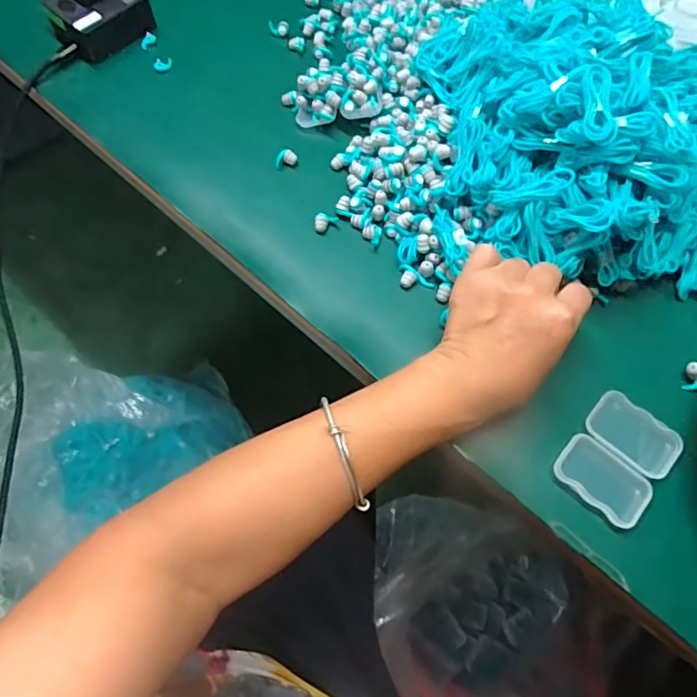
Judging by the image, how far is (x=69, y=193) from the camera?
119.6 cm

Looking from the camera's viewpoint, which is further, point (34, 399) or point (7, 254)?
point (7, 254)

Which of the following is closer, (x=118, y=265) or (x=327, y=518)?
(x=327, y=518)

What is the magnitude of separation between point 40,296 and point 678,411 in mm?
1219

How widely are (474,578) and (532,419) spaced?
565 mm

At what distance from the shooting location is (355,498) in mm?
309

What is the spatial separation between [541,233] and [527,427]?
134mm

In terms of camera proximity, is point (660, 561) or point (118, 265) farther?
point (118, 265)

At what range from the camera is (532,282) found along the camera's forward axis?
1.097 feet

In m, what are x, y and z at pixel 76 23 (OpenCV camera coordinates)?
(-0.248, -0.297, 0.469)

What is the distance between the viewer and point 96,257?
3.983 ft

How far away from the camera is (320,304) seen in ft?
1.32

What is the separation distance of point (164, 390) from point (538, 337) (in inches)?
26.87

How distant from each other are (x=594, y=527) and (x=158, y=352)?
0.97 metres

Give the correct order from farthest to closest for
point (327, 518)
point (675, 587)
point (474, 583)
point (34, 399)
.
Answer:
point (474, 583) > point (34, 399) > point (675, 587) > point (327, 518)

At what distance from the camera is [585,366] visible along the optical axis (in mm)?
399

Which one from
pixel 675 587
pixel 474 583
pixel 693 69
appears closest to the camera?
pixel 675 587

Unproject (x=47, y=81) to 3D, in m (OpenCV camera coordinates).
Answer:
(-0.278, -0.247, 0.477)

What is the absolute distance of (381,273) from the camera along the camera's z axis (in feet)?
1.37

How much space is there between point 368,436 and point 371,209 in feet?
0.65

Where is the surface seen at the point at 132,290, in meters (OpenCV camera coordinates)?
(-0.499, -0.134, 1.218)

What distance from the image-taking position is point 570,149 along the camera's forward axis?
364 mm

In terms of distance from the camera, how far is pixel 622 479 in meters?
0.36
